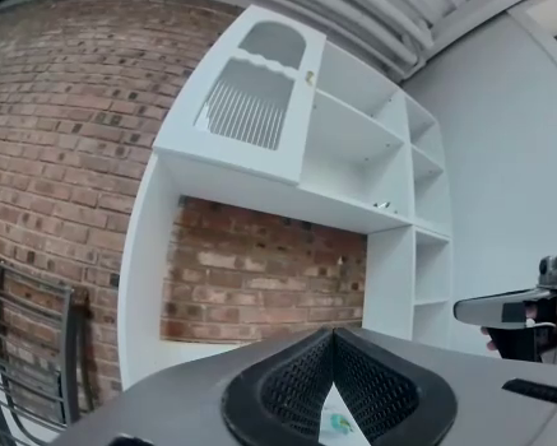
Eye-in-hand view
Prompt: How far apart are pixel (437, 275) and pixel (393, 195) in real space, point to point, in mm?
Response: 399 millimeters

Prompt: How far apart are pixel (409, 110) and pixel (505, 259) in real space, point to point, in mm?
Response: 826 millimeters

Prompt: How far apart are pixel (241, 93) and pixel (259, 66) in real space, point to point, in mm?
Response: 114 millimeters

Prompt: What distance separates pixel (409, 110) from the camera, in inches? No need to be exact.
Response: 29 inches

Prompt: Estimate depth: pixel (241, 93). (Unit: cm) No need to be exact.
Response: 42 centimeters

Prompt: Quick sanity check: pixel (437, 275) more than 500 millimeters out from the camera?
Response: Yes

